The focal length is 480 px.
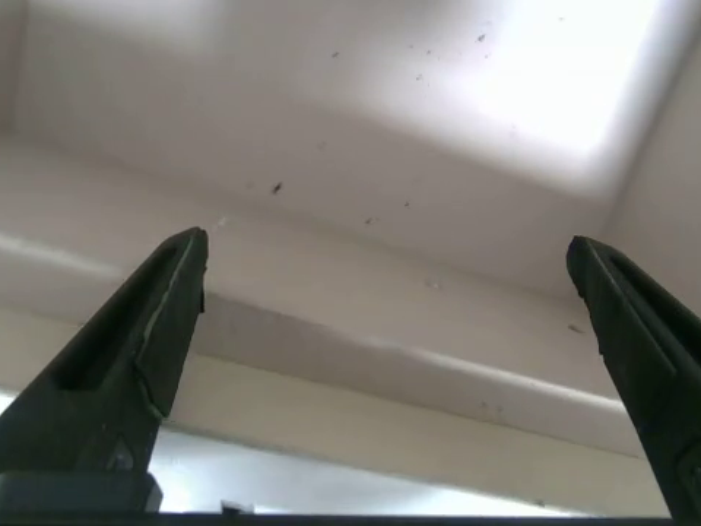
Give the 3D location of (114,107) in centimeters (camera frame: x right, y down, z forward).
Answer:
(-12.0, -7.9, 24.1)

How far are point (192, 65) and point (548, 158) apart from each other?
198 millimetres

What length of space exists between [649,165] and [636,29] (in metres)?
0.071

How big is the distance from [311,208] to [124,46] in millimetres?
122

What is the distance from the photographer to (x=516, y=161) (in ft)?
0.872

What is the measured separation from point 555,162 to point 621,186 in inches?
1.69

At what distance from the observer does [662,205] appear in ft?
0.790

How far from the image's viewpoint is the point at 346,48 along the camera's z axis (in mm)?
242

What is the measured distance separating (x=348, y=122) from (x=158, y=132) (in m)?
0.099

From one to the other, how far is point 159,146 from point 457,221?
16.8 centimetres

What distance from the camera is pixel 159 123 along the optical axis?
24.6 centimetres

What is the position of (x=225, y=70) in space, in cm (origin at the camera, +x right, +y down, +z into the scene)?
(-6.4, -9.8, 24.1)

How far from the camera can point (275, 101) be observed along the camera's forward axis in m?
0.248

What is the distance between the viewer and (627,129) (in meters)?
0.262

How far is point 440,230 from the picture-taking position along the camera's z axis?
0.899 ft

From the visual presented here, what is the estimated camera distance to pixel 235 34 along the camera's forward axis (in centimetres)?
23.6

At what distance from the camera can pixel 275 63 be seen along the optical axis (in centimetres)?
24.2

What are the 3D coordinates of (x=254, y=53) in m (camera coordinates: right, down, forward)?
(-0.049, -0.106, 0.240)
